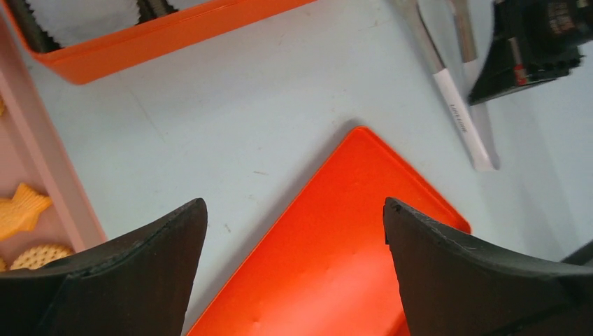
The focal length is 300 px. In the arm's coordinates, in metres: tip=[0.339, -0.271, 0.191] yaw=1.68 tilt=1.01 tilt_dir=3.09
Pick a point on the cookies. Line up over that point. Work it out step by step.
Cookies: at (21, 208)
Spot straight below the gripper: (255, 203)
Offset right in the image ~ -0.195 m
Offset up in the image ~ -0.003 m
Image right, in the arm's axes = (cos(yaw), sin(yaw)) = (cos(1.68), sin(1.68)) = (-0.109, 0.994)
Image up, in the arm's axes = (-sin(yaw), cos(yaw)) = (-0.994, -0.109)
Move = offset right * image right + offset up * image up = -0.195 * (-0.109, 0.994) + (-0.003) * (-0.994, -0.109) = (0.024, -0.194) m
Target = tip + move = (0.339, -0.271) + (0.024, -0.194) = (0.363, -0.465) m
Distance to move = sqrt(0.024**2 + (-0.194)**2) = 0.195 m
Lined up before moving (within 0.02 m)? 0.195 >= 0.02, so no
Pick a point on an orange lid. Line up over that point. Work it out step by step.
Orange lid: at (350, 238)
Spot straight below the gripper: (255, 203)
Offset right in the image ~ 0.108 m
Offset up in the image ~ -0.041 m
Image right, in the arm's axes = (cos(yaw), sin(yaw)) = (cos(1.68), sin(1.68)) = (-0.109, 0.994)
Image up, in the arm's axes = (-sin(yaw), cos(yaw)) = (-0.994, -0.109)
Move = offset right * image right + offset up * image up = 0.108 * (-0.109, 0.994) + (-0.041) * (-0.994, -0.109) = (0.029, 0.112) m
Target = tip + move = (0.339, -0.271) + (0.029, 0.112) = (0.368, -0.159) m
Distance to move = sqrt(0.029**2 + 0.112**2) = 0.116 m
Lined up before moving (within 0.02 m)? 0.116 >= 0.02, so no
